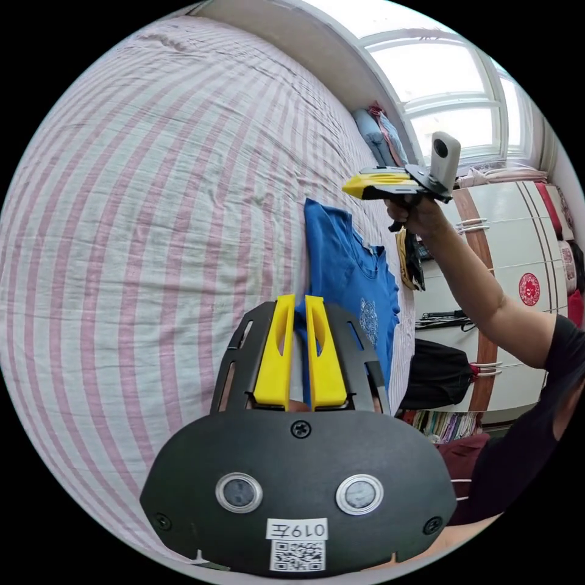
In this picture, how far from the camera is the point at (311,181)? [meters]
0.389 meters.

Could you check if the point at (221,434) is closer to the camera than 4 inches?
Yes.

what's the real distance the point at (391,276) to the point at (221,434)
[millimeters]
912 millimeters.

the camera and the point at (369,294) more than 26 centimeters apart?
Yes.

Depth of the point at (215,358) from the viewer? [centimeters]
19.1 centimeters.

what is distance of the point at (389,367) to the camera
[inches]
26.4 inches.

